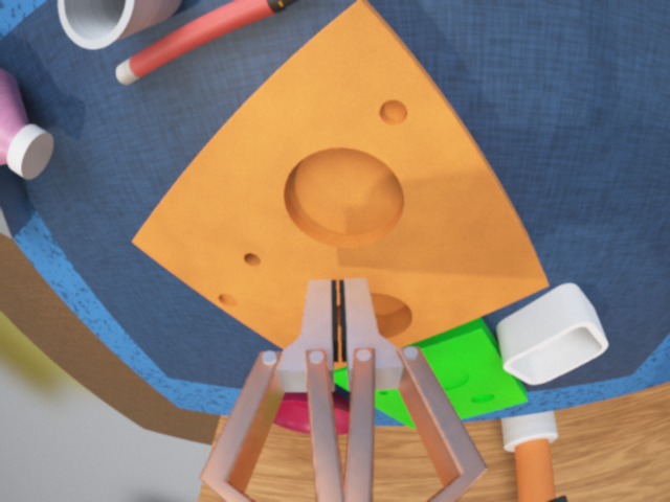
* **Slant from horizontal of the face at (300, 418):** 51 deg
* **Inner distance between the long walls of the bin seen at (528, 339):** 0.058 m
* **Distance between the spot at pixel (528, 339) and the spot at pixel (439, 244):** 0.132 m
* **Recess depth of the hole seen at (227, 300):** 0.003 m
